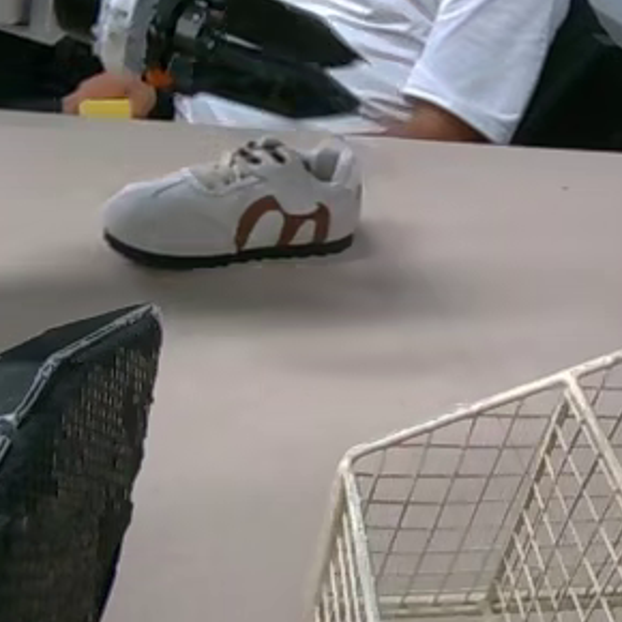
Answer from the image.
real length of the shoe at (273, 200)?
153 millimetres
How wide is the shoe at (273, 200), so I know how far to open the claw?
66 millimetres
